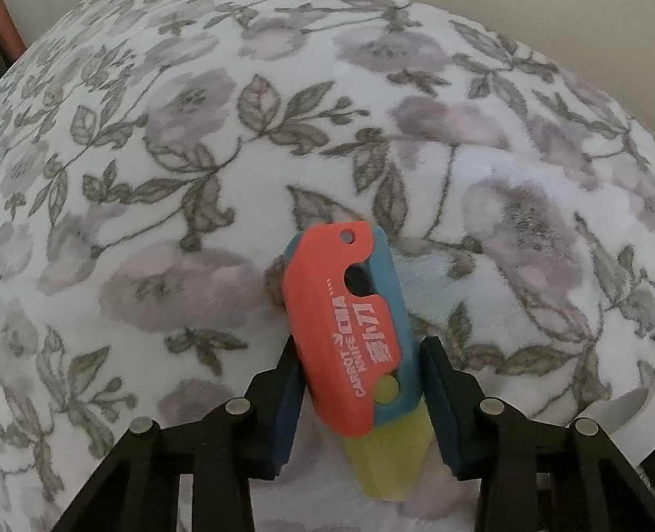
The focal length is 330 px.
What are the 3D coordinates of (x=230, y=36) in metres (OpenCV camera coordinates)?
(-0.078, -0.172, 0.196)

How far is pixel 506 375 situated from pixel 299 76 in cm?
19.5

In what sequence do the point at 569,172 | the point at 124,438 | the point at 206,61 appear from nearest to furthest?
1. the point at 124,438
2. the point at 569,172
3. the point at 206,61

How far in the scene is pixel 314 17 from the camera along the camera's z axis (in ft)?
0.653

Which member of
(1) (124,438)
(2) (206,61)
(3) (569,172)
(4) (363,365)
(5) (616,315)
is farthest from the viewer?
(2) (206,61)

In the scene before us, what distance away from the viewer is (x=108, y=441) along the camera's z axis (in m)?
0.113

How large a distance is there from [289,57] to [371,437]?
0.700ft

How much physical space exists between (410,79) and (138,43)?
0.241 m

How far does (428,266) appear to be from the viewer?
12.7 cm

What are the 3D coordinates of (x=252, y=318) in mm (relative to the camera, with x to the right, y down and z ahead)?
(-30, 21, 127)

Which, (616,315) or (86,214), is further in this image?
(86,214)

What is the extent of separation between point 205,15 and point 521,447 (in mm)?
341

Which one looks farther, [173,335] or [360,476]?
[173,335]

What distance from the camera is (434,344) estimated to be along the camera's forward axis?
10.4cm

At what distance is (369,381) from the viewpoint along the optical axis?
0.316 feet

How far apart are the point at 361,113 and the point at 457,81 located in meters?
0.071

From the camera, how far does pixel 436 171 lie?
5.78 inches

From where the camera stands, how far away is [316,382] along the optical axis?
100mm

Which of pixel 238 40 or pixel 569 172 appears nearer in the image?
pixel 569 172

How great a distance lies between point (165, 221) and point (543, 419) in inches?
7.85

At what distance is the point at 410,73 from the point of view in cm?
17.4

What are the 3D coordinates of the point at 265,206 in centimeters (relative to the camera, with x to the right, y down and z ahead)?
(-2.8, -2.7, 14.7)

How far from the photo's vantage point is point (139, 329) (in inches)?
5.06
